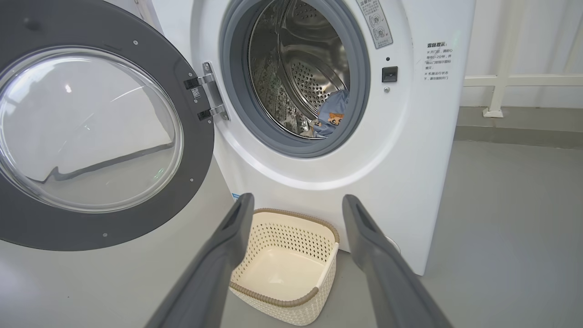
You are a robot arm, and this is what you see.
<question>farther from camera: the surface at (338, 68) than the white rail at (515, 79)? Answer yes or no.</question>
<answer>No.</answer>
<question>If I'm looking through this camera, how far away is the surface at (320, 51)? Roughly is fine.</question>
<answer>Close to 646 mm.</answer>
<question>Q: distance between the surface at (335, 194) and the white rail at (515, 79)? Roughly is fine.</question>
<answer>About 860 mm.</answer>
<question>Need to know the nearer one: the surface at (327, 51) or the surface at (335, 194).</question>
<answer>The closer one is the surface at (335, 194).</answer>
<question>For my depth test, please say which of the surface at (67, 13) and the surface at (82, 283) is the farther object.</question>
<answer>The surface at (82, 283), by depth.</answer>
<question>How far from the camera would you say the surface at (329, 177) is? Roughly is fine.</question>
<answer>That's 493 mm.</answer>
